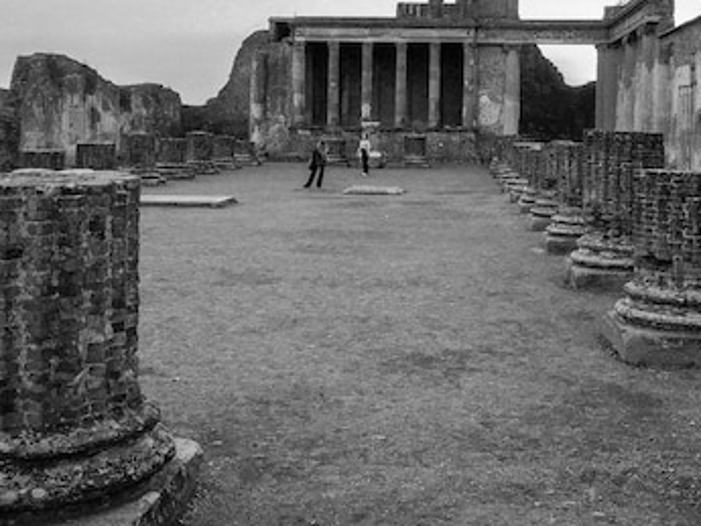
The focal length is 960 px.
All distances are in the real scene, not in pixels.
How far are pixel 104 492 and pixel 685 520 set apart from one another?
215cm

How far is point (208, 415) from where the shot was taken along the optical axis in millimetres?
4987

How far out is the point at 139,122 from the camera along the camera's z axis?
1426 inches

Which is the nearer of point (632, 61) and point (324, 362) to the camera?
point (324, 362)

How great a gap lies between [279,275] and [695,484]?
6161mm

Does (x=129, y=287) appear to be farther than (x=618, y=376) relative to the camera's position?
No

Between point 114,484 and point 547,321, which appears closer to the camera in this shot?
point 114,484

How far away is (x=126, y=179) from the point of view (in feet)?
12.9

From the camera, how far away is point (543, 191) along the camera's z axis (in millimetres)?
15373

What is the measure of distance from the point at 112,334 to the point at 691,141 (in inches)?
875

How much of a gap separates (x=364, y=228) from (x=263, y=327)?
23.7 ft

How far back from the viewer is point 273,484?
158 inches

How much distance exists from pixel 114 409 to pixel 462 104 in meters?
42.2

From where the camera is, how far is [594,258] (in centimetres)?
884

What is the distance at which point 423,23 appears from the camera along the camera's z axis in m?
40.9

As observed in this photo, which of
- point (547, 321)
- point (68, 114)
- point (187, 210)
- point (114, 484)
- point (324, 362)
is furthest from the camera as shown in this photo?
point (68, 114)

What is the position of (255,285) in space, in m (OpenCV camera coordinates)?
(-0.89, 0.21, 9.04)

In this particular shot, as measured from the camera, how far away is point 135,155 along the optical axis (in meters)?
25.2

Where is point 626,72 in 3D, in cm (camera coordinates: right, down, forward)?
(1085, -751, 3665)

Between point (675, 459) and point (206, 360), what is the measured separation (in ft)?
10.1

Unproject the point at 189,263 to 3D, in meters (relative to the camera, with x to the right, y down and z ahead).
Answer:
(-1.73, 0.00, 10.50)

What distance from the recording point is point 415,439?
4.53 meters

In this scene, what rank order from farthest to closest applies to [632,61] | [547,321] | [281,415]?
1. [632,61]
2. [547,321]
3. [281,415]
